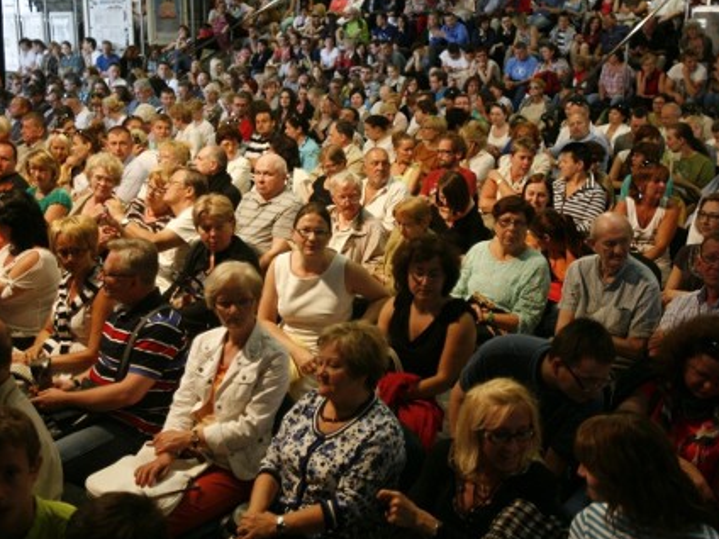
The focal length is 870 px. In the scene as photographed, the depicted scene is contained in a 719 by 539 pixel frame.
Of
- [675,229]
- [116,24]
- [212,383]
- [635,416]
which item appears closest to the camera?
[635,416]

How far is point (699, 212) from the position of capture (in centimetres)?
381

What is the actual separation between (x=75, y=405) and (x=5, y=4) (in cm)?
1715

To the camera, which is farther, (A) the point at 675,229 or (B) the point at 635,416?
(A) the point at 675,229

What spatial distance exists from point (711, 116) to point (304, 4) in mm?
10048

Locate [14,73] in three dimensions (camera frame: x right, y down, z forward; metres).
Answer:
(-6.05, -3.43, 15.16)

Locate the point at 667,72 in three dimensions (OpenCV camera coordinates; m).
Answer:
(3.59, -2.30, 10.03)

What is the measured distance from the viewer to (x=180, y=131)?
340 inches

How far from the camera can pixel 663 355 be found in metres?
2.53

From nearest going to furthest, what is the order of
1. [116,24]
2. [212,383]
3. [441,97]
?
1. [212,383]
2. [441,97]
3. [116,24]

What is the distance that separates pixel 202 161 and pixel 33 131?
8.29ft

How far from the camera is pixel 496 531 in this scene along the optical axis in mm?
2173

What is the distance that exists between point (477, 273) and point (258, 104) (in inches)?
187

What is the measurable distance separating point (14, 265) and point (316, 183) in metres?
2.62

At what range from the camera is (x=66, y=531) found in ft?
5.69

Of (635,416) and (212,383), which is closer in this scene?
(635,416)

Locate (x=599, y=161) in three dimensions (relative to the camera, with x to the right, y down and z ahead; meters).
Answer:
(1.71, -0.77, 6.16)

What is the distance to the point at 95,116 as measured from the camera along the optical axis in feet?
32.9

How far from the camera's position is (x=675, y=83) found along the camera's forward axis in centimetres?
913

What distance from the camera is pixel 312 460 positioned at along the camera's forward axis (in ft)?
7.93

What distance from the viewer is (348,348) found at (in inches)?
95.0

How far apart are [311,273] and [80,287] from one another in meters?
0.96
